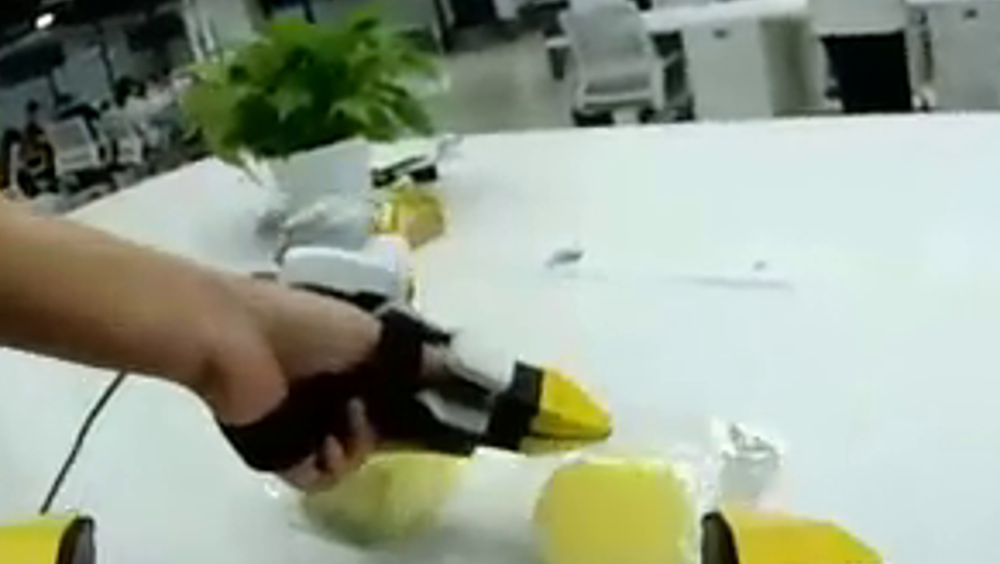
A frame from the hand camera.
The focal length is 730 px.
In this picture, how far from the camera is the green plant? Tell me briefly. Around 98.0 cm.
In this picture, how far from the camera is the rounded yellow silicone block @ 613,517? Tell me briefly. Around 30.9 cm.
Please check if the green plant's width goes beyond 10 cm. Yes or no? yes
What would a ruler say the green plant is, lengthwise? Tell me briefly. Roughly 36.0 cm.
